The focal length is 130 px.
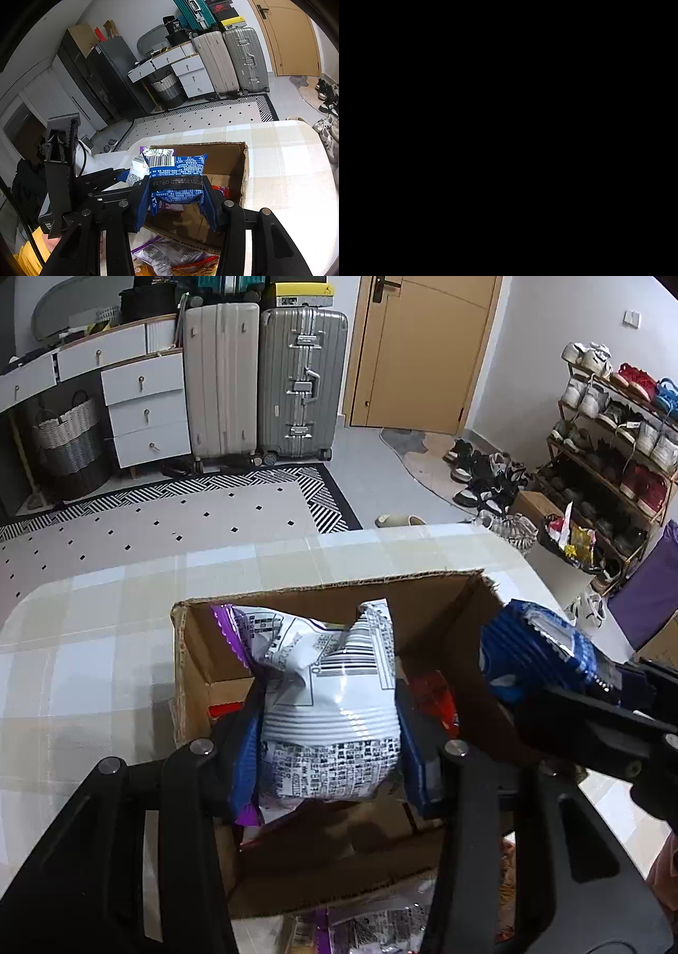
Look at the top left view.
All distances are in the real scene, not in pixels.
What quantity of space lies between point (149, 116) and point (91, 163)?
1453mm

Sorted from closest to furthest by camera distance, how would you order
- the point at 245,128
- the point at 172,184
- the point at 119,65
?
the point at 172,184, the point at 245,128, the point at 119,65

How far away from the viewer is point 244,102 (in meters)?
1.259

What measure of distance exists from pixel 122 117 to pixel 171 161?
2.788m

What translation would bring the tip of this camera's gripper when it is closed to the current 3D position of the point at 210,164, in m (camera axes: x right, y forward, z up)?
(0.071, 0.130, 0.001)

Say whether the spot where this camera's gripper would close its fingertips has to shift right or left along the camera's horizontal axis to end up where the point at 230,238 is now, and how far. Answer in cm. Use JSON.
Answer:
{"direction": "right", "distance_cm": 2.6}

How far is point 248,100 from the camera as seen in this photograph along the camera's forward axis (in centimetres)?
125.1

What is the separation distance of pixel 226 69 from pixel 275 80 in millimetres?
862

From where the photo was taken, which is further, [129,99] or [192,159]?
[129,99]

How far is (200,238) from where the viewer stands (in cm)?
20.8

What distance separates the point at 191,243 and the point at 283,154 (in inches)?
10.97

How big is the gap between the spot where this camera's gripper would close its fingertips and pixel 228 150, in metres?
0.124

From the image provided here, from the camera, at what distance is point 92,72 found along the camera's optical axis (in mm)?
1783

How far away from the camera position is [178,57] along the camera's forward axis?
4.202 ft

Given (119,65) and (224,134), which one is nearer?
(224,134)

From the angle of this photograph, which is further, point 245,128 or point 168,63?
point 168,63

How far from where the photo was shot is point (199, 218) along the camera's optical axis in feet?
0.791

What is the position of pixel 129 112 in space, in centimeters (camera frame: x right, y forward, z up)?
(-86.8, 230.5, 66.1)

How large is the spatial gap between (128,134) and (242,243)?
86.52 inches

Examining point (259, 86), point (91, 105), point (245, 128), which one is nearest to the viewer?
point (245, 128)

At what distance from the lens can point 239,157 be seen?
209 millimetres

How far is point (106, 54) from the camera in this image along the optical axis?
142.5 centimetres

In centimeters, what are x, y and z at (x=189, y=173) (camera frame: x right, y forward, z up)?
(1.3, 11.7, -2.3)

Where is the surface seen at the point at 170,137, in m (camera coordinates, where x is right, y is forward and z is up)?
(-0.019, 0.514, 0.039)

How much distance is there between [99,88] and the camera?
2.074 m

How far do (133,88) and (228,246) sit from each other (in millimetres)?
2227

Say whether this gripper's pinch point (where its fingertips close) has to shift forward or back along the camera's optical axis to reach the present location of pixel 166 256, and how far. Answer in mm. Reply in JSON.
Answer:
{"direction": "forward", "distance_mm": 37}
